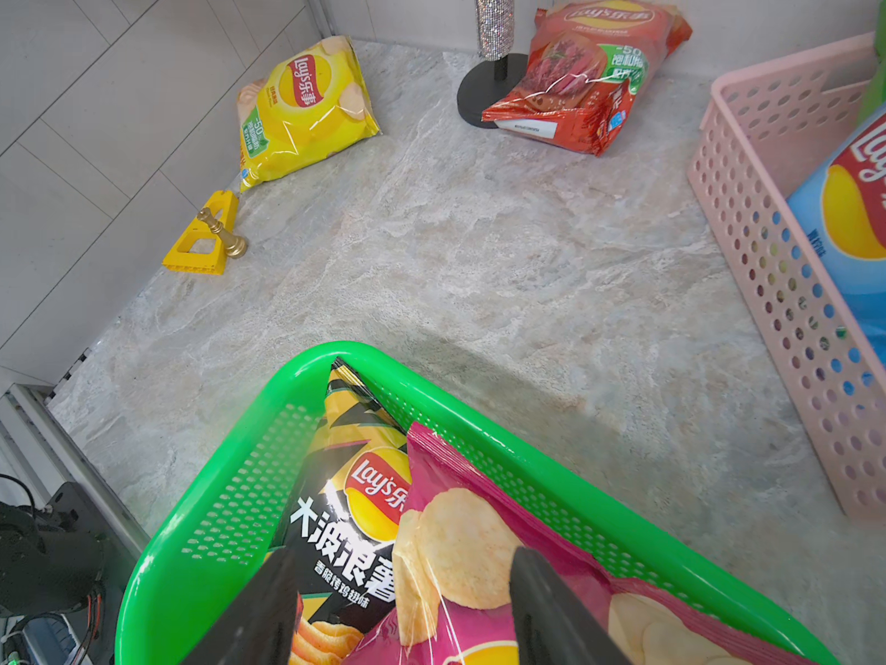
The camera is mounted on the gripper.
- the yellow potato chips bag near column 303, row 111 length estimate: 7.7 in
